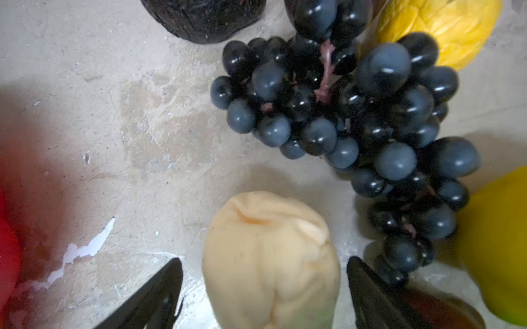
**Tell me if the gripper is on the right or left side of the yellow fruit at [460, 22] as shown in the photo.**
Left.

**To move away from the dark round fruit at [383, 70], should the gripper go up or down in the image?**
Down.

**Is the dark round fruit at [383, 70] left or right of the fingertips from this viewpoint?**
Right.

